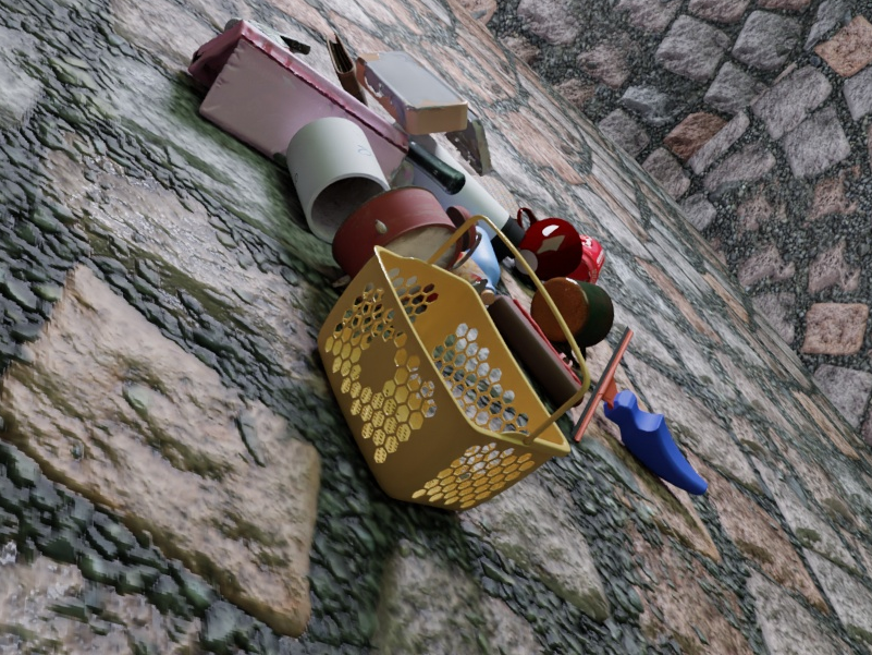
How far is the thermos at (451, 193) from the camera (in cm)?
129.4
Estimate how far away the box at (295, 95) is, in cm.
102.1
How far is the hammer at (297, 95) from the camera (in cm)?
117.0
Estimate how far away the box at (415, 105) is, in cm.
118.9
